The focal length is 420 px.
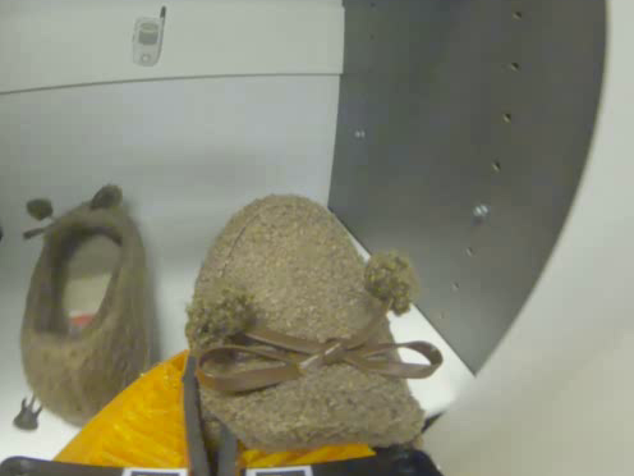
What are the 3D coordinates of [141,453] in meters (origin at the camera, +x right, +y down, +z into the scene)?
(-0.036, 0.059, 0.079)

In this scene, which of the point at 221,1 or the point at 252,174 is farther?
the point at 252,174

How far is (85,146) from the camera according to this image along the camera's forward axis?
0.320 meters

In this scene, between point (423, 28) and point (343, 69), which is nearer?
point (423, 28)

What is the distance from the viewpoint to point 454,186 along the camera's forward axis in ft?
0.860

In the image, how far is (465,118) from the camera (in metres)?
0.238

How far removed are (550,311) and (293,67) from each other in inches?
12.13

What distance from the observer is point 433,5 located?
0.753 ft

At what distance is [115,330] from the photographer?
0.169m

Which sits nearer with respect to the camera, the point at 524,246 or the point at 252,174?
the point at 524,246

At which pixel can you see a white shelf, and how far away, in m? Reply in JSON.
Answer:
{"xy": [239, 46], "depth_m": 0.322}

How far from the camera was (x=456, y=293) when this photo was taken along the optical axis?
27.4 cm

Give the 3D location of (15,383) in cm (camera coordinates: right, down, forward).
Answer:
(-17.5, 11.2, 19.5)

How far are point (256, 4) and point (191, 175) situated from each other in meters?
0.192

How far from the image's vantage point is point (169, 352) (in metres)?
0.251

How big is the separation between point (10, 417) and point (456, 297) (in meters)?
0.291

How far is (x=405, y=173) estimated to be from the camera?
31.1cm
